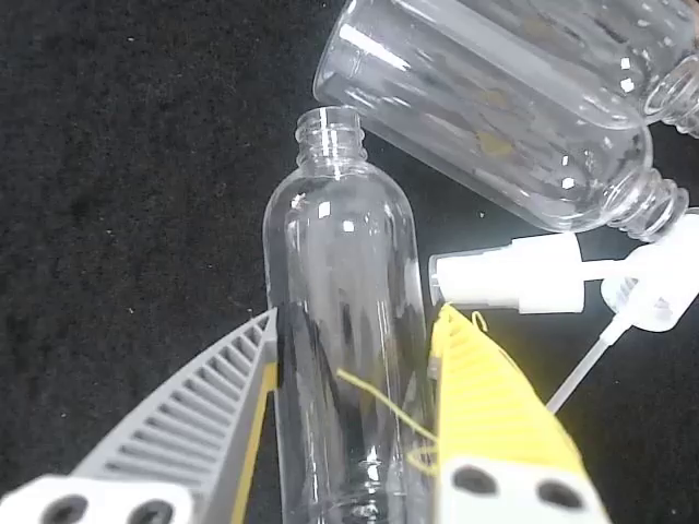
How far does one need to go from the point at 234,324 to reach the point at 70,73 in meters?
0.100

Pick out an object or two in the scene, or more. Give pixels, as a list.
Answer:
- clear bottle (344, 328)

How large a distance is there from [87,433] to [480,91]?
0.151 metres

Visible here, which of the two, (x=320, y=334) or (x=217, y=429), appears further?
(x=320, y=334)

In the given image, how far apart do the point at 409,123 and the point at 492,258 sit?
0.152 ft

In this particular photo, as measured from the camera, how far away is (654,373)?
0.166 meters

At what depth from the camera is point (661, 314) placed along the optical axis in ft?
0.491

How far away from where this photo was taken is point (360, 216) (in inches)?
4.96

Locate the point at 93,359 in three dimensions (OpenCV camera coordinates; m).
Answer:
(-0.073, 0.032, 0.150)

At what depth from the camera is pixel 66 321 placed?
15.2cm

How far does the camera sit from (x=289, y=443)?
12.6 cm

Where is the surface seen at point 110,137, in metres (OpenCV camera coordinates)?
(-0.074, -0.039, 0.163)

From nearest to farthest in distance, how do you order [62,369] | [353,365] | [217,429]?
[217,429] → [353,365] → [62,369]

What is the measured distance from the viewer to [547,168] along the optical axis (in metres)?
0.145

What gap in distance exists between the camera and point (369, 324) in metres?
0.123

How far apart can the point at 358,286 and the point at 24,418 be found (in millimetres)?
108

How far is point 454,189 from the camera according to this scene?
0.170 meters
